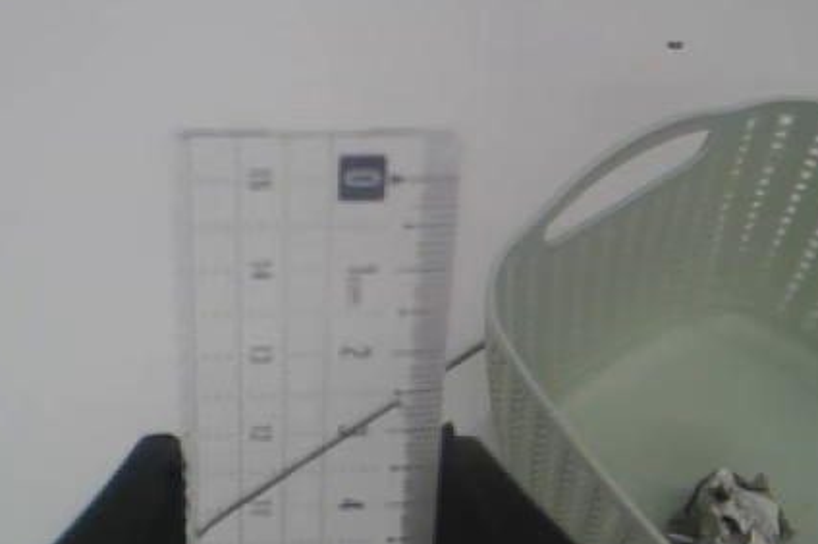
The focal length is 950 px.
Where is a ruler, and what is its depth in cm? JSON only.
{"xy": [315, 238], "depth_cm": 10.7}
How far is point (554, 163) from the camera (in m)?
0.41
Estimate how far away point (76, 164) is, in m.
0.42
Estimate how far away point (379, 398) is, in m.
0.11
